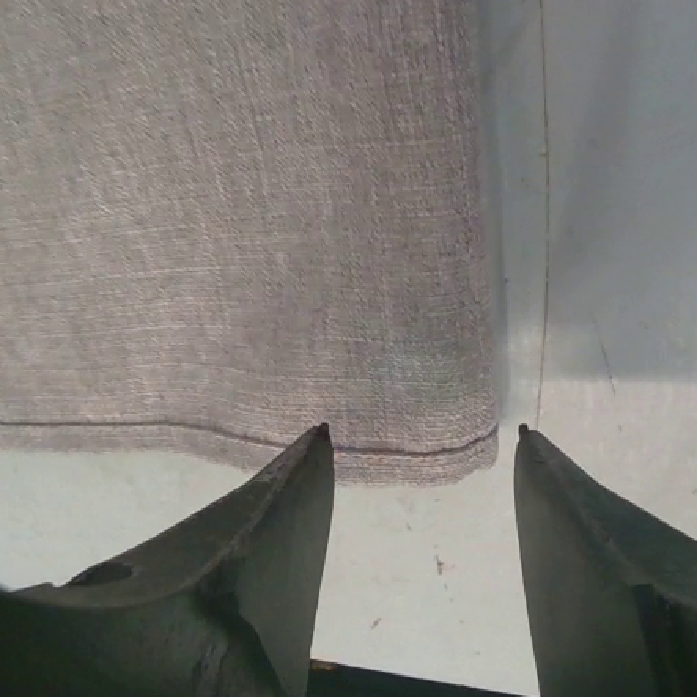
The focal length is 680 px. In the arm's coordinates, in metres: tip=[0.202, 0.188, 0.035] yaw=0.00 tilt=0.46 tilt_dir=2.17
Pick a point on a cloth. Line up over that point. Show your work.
Cloth: at (120, 194)
Spot straight below the gripper: (450, 385)
Gap right in the image ≈ -0.085 m
Gap up in the image ≈ 0.043 m
Image right, in the arm's axes = (cos(yaw), sin(yaw)) = (cos(0.00), sin(0.00)) = (1.000, 0.000)
Image up, in the arm's axes = (-sin(yaw), cos(yaw)) = (0.000, 1.000)
Move = gap right × image right + gap up × image up = -0.085 × (1.000, 0.000) + 0.043 × (0.000, 1.000) = (-0.085, 0.043) m
Target = tip + move = (0.202, 0.188) + (-0.085, 0.043) = (0.117, 0.231) m
Distance to move = √((-0.085)² + 0.043²) = 0.095 m
Lined up before moving (within 0.02 m)? 0.095 ≥ 0.02, so no
